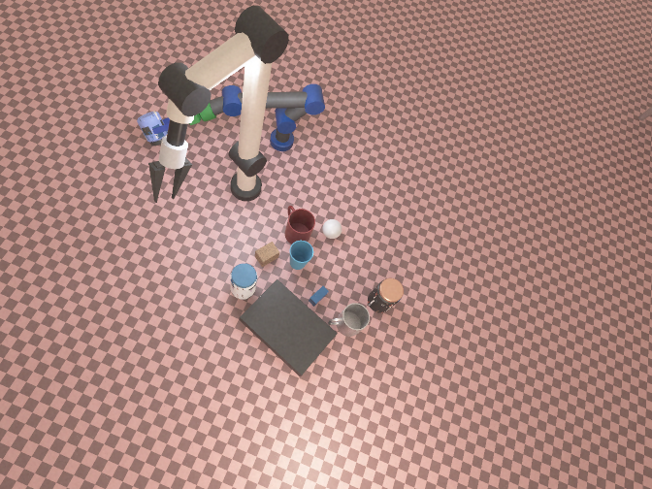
### Work out how far the ball seen at (332,228) is from the box seen at (288,327). Report lengths in m.
0.36 m

### How far does the point at (300,345) lie from the point of view of this shot in m?
1.32 m

### how far away is the jar seen at (243,280) from the camera in this shot
Report lengths in m.
1.28 m

### What's the depth to the box seen at (288,327) in m?
1.34 m

### How far away does the ball seen at (332,228) sit from the point where this was shot in m?
1.47 m

### Is distance camera to the point at (266,331) smaller than 3 m? (Y/N)
Y

### Tell me the distance between the jar seen at (243,280) and the point at (300,345). Report lengths in m.
0.26 m

### distance from camera to the point at (597,286) in m?
1.66 m

